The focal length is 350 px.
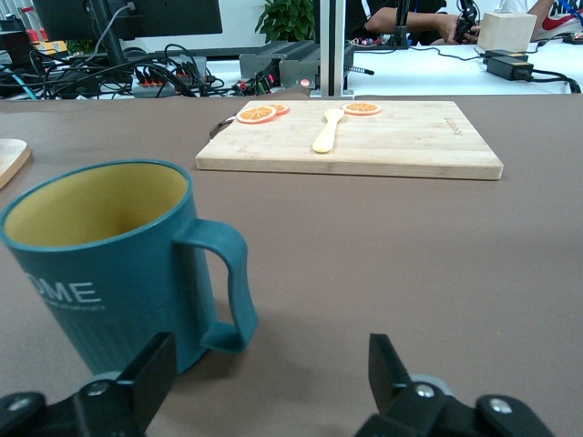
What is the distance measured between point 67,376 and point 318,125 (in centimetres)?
38.8

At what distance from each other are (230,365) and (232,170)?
0.25 meters

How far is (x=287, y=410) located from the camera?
0.568 feet

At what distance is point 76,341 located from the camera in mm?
167

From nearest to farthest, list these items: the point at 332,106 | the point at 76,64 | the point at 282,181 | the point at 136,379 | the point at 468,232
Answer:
the point at 136,379 < the point at 468,232 < the point at 282,181 < the point at 332,106 < the point at 76,64

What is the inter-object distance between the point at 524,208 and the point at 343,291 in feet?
0.66

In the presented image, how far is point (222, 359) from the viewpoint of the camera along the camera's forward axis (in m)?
0.20

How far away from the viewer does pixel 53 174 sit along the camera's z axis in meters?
0.42

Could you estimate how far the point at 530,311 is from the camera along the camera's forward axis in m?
0.22

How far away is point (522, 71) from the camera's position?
727mm

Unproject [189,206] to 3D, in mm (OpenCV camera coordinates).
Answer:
(-48, -7, 162)

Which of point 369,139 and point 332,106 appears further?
point 332,106

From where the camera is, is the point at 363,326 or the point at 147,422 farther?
the point at 363,326

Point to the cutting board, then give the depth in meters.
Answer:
(401, 145), 0.408 meters

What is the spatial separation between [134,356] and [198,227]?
0.07 m

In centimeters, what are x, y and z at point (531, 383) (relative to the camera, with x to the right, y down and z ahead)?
(12.1, 8.3, 17.9)

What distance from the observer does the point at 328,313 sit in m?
0.22

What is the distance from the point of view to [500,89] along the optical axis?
0.68m

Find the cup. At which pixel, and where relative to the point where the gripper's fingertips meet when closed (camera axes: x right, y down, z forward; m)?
(110,260), offset (-0.061, -0.047, -0.028)
